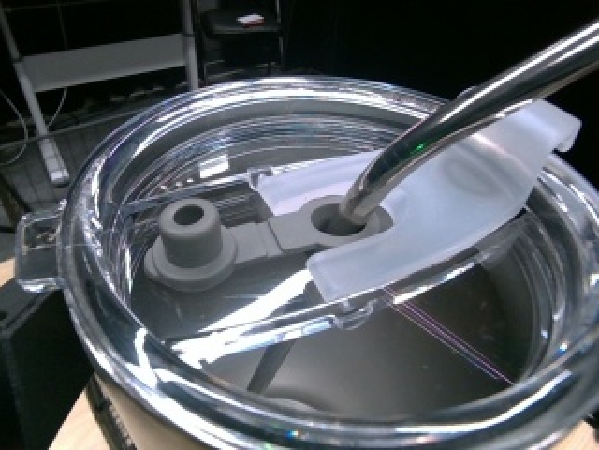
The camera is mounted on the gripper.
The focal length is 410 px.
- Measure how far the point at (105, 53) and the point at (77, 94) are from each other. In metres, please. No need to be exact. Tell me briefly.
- About 0.4 meters.
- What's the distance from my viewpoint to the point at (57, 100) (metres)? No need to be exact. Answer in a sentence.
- I'd estimate 2.0 meters.
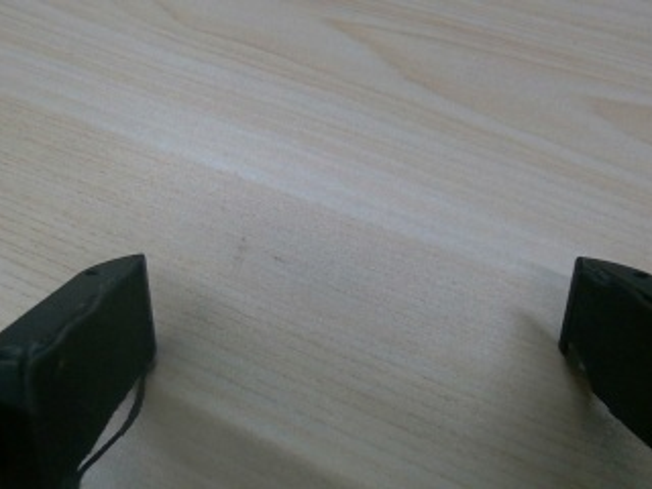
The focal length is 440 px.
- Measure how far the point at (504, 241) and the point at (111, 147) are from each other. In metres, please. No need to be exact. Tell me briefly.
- About 0.1 meters.
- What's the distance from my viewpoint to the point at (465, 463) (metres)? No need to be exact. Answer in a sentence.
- I'd estimate 0.1 meters.
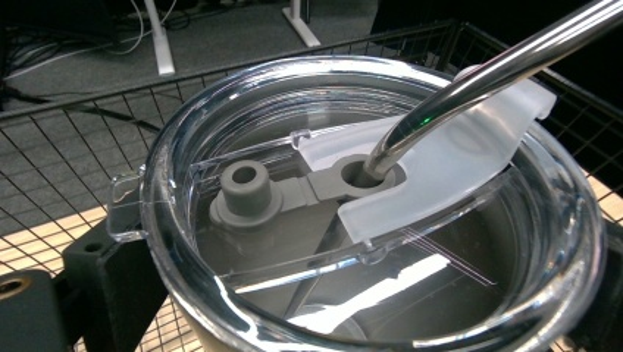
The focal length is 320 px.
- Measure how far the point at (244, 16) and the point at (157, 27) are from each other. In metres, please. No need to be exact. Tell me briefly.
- About 0.5 meters.
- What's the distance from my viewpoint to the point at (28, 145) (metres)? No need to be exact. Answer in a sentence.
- I'd estimate 1.2 meters.
